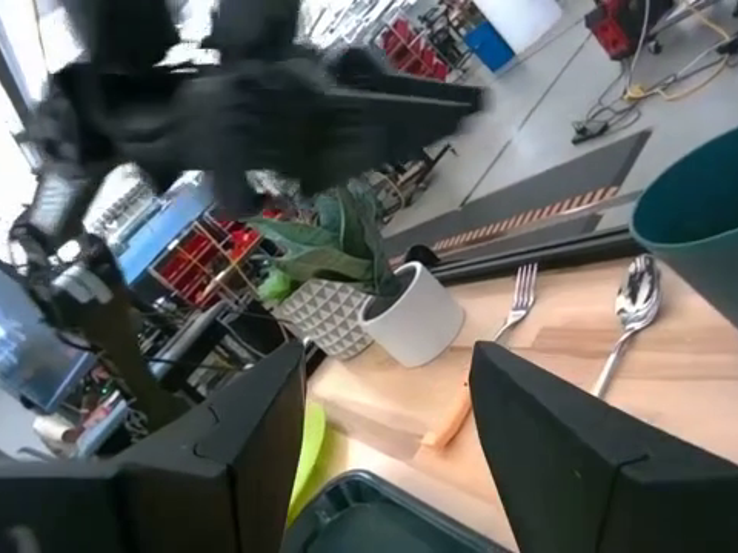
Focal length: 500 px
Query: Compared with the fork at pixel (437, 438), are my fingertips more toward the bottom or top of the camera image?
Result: The fingertips are nearer the top of the camera image than the fork at pixel (437, 438).
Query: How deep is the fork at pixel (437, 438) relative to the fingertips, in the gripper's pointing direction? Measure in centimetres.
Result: Roughly 24.2 cm ahead of the tips.
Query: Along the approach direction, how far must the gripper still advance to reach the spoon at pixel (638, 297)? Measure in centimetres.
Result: About 22.5 cm along the axis.
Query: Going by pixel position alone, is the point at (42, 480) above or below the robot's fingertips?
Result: The point at (42, 480) appears below the robot's fingertips in the picture.
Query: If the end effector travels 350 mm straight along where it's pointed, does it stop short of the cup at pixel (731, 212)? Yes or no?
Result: No.
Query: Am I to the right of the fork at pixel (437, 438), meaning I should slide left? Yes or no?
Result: No.
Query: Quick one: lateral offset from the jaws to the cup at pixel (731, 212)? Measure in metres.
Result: 0.185 m right, approximately.
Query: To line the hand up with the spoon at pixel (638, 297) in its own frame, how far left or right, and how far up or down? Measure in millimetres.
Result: It's 194 mm right and 77 mm down in the gripper's frame.
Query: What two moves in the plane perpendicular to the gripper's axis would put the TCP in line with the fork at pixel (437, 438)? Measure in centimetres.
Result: Aligning the claw with the fork at pixel (437, 438) in the gripper's frame takes 6.5 cm right and 20.8 cm down.
